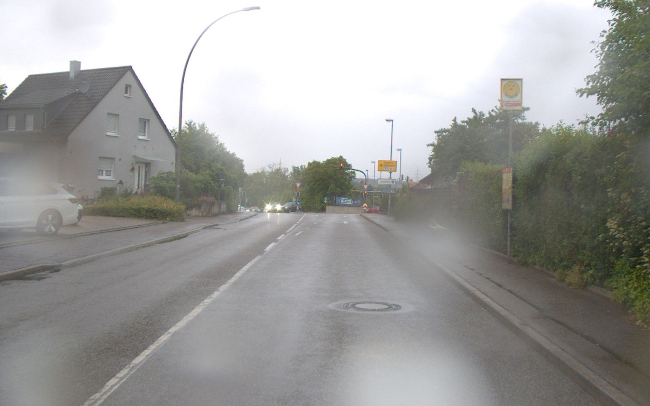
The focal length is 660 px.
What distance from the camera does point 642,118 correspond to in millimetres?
6649

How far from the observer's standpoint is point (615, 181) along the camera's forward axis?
8.67 m

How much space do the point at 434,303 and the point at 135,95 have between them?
37.4m

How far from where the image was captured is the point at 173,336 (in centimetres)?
712

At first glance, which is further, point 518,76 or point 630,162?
point 518,76

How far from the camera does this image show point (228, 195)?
167 ft

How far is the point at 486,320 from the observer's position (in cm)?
809

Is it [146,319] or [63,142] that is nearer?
[146,319]

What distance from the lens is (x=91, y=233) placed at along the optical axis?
66.4ft

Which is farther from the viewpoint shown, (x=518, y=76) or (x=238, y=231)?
(x=238, y=231)

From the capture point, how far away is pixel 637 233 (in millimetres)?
8116

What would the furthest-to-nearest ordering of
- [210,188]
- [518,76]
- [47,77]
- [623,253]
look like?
[47,77], [210,188], [518,76], [623,253]

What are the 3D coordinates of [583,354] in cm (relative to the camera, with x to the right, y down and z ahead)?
(232, 129, 589)

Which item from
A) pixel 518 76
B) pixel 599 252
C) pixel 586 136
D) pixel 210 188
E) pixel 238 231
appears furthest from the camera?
pixel 210 188

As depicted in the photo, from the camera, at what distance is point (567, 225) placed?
34.0 ft

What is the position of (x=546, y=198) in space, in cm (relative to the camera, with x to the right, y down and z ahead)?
(386, -8, 1146)

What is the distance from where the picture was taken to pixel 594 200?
370 inches

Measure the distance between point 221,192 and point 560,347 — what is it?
39.8 meters

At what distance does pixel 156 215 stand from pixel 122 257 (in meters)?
14.6

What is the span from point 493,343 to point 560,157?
4.84m

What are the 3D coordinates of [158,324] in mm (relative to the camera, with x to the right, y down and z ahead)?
(-1890, 1313, 7642)

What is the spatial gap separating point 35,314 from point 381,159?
49190mm

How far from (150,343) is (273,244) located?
12909 mm
